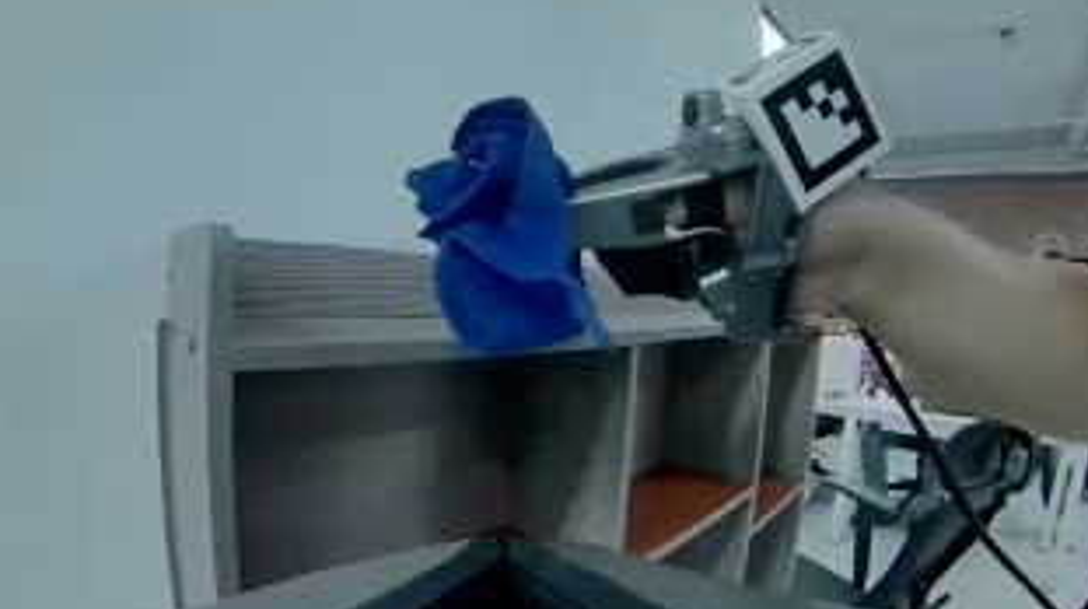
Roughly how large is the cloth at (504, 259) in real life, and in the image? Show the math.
True size: about 13.4 cm
Edge pixels: (474, 107), (523, 351)
Size in the image = sqrt((523 - 474)^2 + (351 - 107)^2) = 249 px
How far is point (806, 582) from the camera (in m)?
1.247
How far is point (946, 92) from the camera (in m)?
2.970
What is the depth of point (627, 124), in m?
0.628
